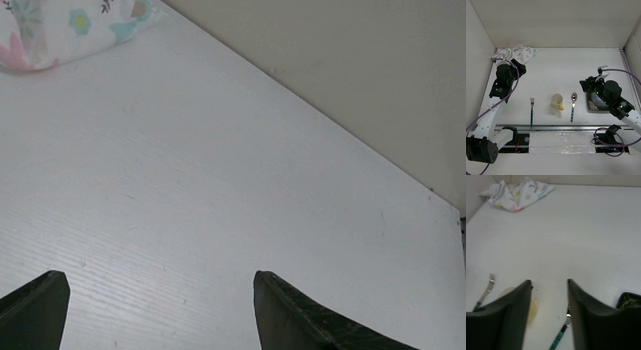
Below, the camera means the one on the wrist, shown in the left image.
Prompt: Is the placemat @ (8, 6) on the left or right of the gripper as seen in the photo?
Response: Left.

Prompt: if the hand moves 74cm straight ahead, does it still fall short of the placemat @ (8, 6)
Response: No.

